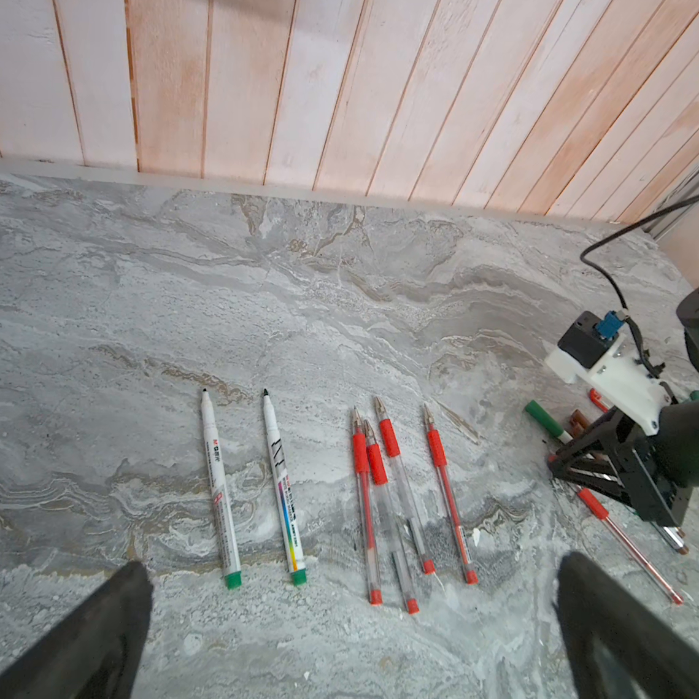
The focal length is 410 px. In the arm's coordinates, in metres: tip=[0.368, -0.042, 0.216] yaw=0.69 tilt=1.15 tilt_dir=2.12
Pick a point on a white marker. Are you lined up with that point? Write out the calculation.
White marker: pixel (227, 544)
Going straight down, the gripper lands at: (247, 648)
Error right in the image ≈ -0.020 m
Error up in the image ≈ 0.051 m
Image right, in the arm's axes = (cos(yaw), sin(yaw)) = (cos(0.69), sin(0.69)) = (0.771, 0.637)
Image up, in the arm's axes = (-sin(yaw), cos(yaw)) = (-0.637, 0.771)
Move = error right · image right + error up · image up = -0.020 · (0.771, 0.637) + 0.051 · (-0.637, 0.771) = (-0.048, 0.027) m
Target = tip + move = (0.368, -0.042) + (-0.048, 0.027) = (0.320, -0.015) m
Distance to move = √((-0.048)² + 0.027²) = 0.055 m
Lined up (within 0.02 m)? 0.055 ≥ 0.02, so no
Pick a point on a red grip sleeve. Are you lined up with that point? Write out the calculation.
Red grip sleeve: pixel (432, 434)
Going straight down, the gripper lands at: (247, 648)
Error right in the image ≈ 0.140 m
Error up in the image ≈ 0.145 m
Image right, in the arm's axes = (cos(yaw), sin(yaw)) = (cos(0.69), sin(0.69)) = (0.771, 0.637)
Image up, in the arm's axes = (-sin(yaw), cos(yaw)) = (-0.637, 0.771)
Move = error right · image right + error up · image up = 0.140 · (0.771, 0.637) + 0.145 · (-0.637, 0.771) = (0.016, 0.201) m
Target = tip + move = (0.368, -0.042) + (0.016, 0.201) = (0.384, 0.159) m
Distance to move = √(0.016² + 0.201²) = 0.202 m
Lined up (within 0.02 m)? 0.202 ≥ 0.02, so no
